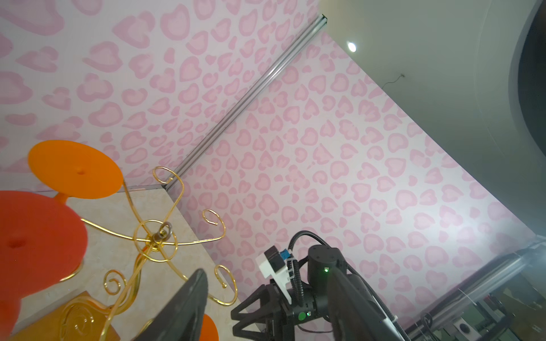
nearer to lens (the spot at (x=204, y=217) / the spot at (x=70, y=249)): The spot at (x=70, y=249)
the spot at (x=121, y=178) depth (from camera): 230 mm
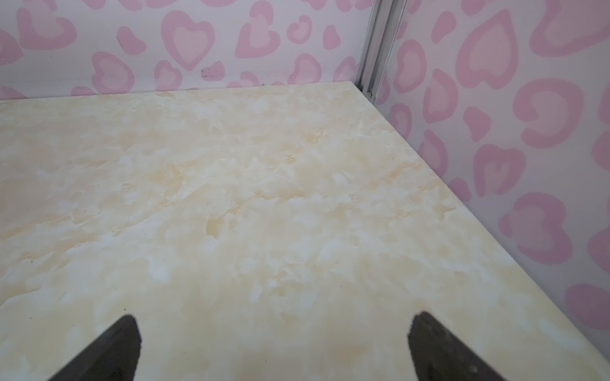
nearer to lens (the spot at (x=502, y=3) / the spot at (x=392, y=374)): The spot at (x=392, y=374)
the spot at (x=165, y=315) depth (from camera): 177 mm
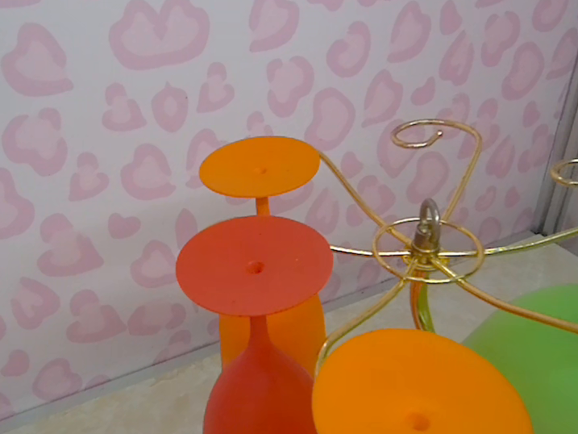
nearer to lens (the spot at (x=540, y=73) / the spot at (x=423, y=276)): The spot at (x=423, y=276)
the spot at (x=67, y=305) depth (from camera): 597 mm
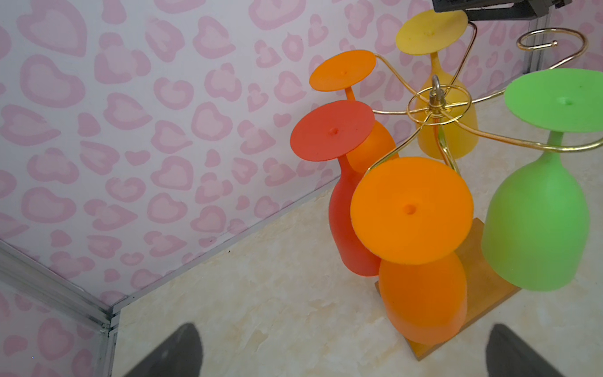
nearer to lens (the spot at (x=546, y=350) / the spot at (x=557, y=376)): The spot at (x=557, y=376)
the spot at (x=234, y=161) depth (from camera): 635 mm
